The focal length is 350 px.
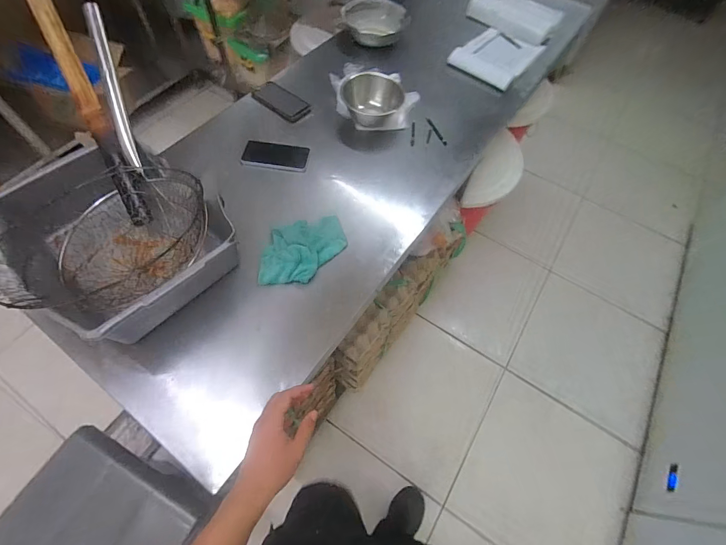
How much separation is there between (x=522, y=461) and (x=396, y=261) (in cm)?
110.6

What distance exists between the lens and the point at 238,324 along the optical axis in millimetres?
695

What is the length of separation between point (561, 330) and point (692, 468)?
2.215ft

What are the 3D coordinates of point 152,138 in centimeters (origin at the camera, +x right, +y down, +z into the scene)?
(-133.0, -84.8, 218.9)

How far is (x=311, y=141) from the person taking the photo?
3.035 feet

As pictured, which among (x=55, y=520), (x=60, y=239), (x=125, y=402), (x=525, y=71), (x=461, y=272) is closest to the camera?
(x=125, y=402)

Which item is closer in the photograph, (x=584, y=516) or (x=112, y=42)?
(x=584, y=516)

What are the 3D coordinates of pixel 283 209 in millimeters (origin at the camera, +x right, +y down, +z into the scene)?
(-186, -146, 810)

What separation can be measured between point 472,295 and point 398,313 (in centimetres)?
76.9

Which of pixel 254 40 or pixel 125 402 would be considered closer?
pixel 125 402

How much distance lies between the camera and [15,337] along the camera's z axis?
1.448m

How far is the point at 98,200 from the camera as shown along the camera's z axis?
0.709 meters

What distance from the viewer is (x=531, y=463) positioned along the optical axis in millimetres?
1360

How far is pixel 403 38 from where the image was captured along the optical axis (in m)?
1.169

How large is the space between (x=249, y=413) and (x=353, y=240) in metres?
0.413

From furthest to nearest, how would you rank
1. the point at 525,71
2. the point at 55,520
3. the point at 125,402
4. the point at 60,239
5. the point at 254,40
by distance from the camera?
1. the point at 254,40
2. the point at 525,71
3. the point at 55,520
4. the point at 60,239
5. the point at 125,402

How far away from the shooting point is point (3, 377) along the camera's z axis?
1390mm

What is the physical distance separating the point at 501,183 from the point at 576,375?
1000 mm

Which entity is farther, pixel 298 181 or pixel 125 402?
pixel 298 181

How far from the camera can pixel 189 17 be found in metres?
2.052

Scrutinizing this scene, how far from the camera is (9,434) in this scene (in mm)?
1446

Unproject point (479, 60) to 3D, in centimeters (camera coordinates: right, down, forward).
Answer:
(39.0, -71.2, 116.4)

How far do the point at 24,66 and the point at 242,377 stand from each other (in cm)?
192.9
